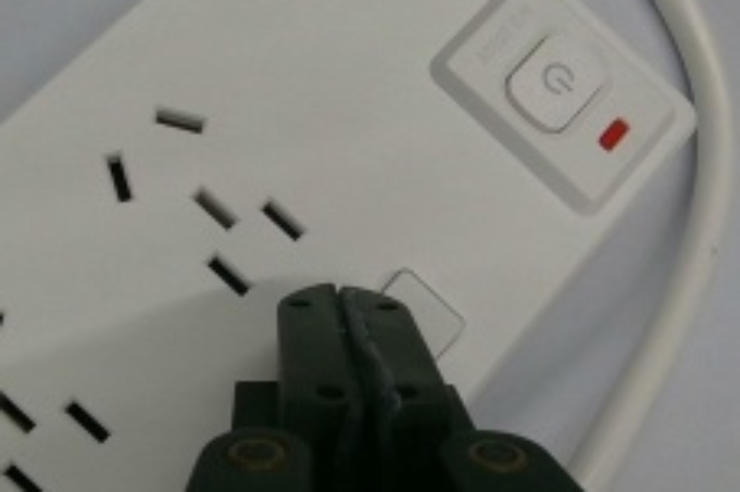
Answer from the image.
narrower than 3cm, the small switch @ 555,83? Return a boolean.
True
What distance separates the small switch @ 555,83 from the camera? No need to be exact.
Approx. 12cm.
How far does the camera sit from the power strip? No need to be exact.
Approx. 12cm.
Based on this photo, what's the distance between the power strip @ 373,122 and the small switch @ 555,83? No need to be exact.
Approx. 3cm.
